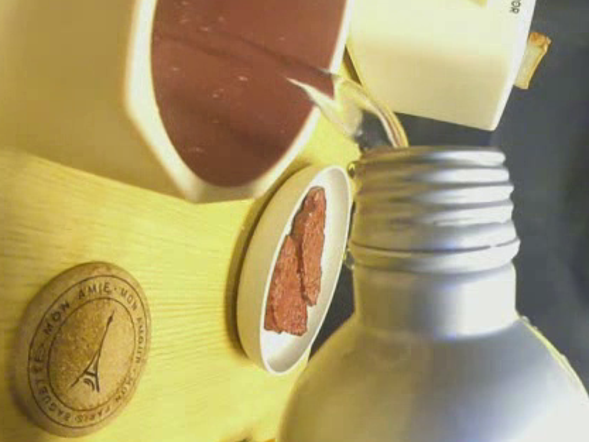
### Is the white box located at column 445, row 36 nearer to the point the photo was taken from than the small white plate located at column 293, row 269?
yes

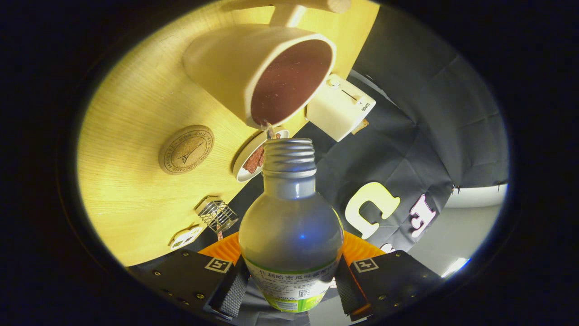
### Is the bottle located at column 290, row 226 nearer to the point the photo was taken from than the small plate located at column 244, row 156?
yes

